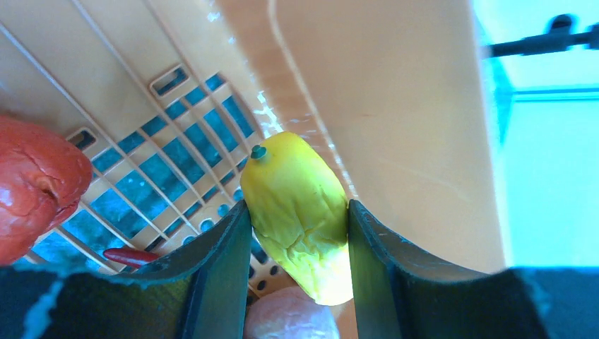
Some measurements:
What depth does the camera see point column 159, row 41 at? 6.9 in.
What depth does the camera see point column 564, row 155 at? 25.6 in.
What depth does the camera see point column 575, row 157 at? 25.0 in.
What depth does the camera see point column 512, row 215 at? 26.8 in.
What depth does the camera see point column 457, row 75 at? 5.3 in.
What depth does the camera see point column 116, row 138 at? 6.6 in.
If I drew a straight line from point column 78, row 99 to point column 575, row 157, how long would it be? 33.0 in.
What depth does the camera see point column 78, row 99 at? 6.1 in.
